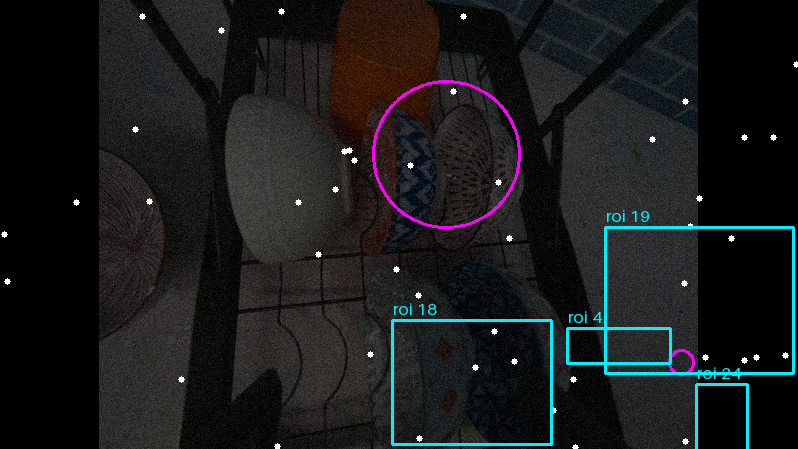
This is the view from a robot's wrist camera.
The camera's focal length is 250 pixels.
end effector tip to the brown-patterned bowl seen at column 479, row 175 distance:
20.6 cm
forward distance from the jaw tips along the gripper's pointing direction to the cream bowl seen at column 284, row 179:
8.2 cm
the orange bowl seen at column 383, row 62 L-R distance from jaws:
left by 0.7 cm
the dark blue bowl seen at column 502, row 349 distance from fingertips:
16.2 cm
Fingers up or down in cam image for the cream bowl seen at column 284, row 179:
up
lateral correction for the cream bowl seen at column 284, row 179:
left
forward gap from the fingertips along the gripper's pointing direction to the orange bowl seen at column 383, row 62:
16.8 cm
